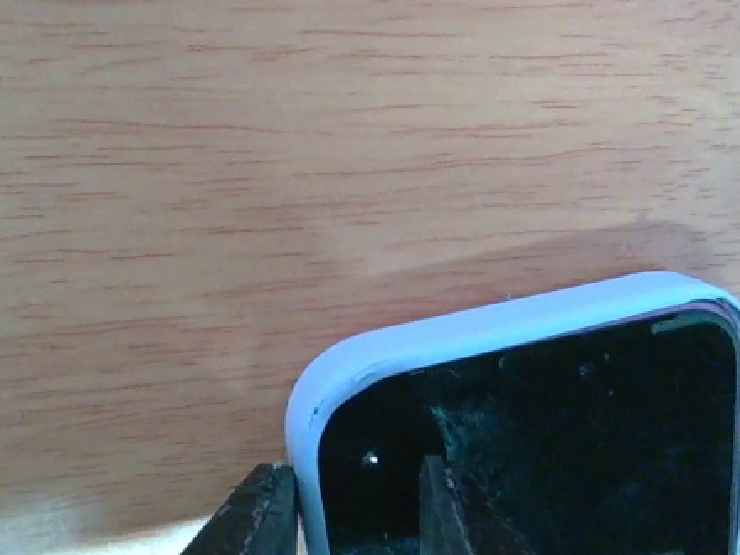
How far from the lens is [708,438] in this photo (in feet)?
0.36

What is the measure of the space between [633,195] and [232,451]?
7.4 centimetres

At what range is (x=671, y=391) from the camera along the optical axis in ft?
0.34

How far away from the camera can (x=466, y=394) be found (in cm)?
9.5

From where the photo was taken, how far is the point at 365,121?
90mm

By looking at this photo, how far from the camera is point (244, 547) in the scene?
0.226 ft

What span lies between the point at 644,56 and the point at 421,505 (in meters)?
0.07

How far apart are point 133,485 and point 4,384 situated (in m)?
0.02

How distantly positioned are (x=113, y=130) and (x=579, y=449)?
82 mm

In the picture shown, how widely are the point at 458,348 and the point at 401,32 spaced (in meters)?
0.04

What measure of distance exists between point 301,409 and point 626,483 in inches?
2.19

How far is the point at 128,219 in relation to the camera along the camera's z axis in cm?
8.5

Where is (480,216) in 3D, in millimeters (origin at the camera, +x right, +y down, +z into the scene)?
(16, -9, 99)

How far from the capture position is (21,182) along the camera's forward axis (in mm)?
80

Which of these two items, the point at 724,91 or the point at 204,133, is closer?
the point at 204,133

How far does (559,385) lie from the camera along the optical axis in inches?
3.91

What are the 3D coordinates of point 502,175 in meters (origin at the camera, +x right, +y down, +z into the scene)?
(0.020, -0.015, 0.098)

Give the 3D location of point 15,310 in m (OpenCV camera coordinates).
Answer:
(-0.046, 0.004, 0.084)

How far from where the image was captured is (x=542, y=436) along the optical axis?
0.331ft
